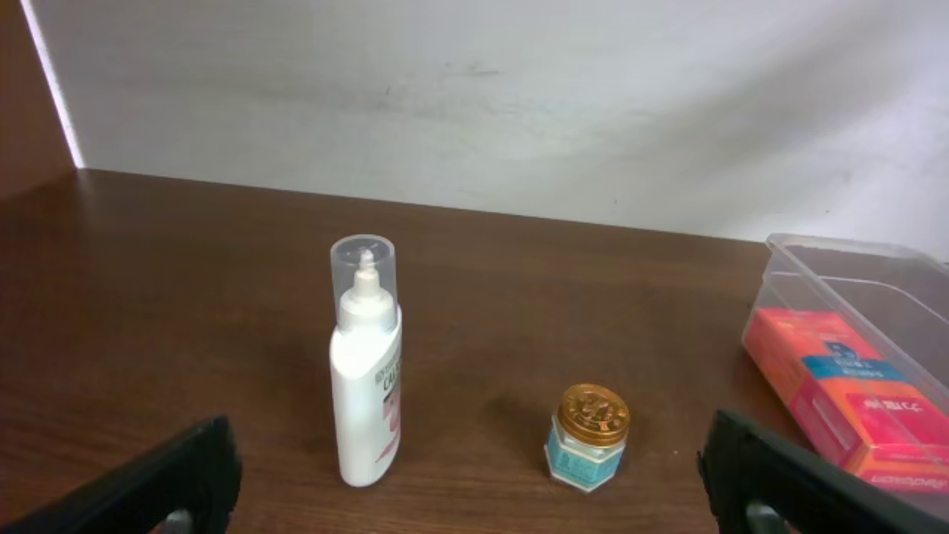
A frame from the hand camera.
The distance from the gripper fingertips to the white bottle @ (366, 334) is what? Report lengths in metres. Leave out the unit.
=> 0.140
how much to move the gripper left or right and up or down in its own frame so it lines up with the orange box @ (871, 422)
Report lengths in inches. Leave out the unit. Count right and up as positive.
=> (+9.4, -5.5)
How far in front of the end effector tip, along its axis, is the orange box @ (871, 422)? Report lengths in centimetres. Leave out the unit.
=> 14.8
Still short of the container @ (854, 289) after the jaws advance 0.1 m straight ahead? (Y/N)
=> Y.
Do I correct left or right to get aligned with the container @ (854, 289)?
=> right
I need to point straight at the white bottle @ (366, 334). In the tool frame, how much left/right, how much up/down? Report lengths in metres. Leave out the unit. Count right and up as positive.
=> (-0.051, -0.055)
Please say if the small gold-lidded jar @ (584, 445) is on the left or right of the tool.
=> right
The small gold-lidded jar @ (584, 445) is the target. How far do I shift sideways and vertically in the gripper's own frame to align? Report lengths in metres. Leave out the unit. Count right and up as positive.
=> (+0.060, -0.131)
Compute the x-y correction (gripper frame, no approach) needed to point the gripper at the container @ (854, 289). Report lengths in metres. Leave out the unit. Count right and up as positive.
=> (+0.317, -0.120)
